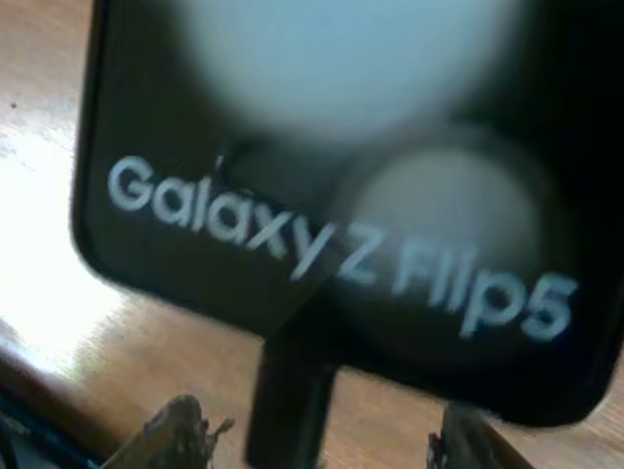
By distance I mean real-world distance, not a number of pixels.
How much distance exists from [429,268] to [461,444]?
1.01 inches

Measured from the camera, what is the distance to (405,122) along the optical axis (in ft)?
0.227

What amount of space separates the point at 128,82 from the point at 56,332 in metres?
0.342

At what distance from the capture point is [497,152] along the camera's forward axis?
2.63 inches

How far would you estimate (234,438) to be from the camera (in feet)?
1.139

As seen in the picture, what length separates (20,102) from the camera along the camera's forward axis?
14.80 inches

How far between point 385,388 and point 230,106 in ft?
0.831

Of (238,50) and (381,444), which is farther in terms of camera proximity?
(381,444)

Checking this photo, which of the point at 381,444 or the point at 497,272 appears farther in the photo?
the point at 381,444

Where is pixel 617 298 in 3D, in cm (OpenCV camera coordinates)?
(3.1, 0.6, 6.5)

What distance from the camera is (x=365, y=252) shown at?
0.239 ft

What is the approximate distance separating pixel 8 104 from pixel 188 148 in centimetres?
35.0

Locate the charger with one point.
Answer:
(288,422)

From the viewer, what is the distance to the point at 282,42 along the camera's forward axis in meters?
0.072

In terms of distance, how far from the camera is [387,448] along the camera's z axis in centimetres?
31.3

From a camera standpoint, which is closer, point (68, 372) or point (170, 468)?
point (170, 468)

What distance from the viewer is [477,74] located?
0.066m

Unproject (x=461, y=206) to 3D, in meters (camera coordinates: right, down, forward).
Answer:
(0.016, -0.003, 0.069)
